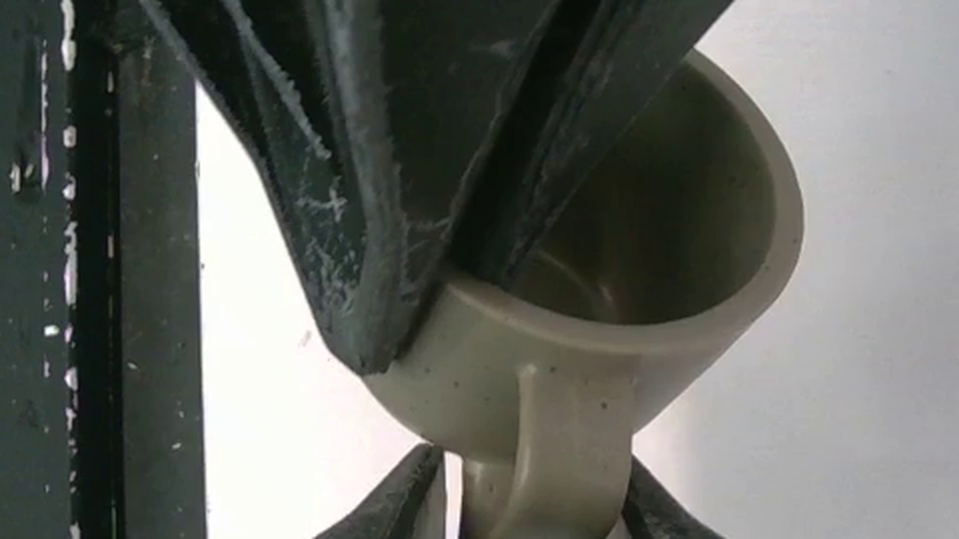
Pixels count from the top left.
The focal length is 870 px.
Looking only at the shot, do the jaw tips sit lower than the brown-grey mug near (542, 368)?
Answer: yes
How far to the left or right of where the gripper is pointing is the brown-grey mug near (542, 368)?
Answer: right 0.3 cm
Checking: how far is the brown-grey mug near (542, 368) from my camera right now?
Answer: 10.4 cm
